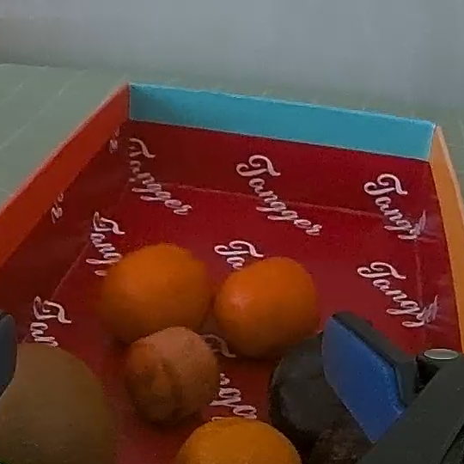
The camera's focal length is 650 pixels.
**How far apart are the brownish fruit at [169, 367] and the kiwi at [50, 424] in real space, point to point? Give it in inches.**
2.0 inches.

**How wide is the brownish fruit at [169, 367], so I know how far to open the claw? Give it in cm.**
3.2 centimetres.

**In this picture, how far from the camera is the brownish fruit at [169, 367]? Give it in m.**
0.202 metres.

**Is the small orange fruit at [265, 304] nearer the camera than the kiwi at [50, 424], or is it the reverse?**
The kiwi.

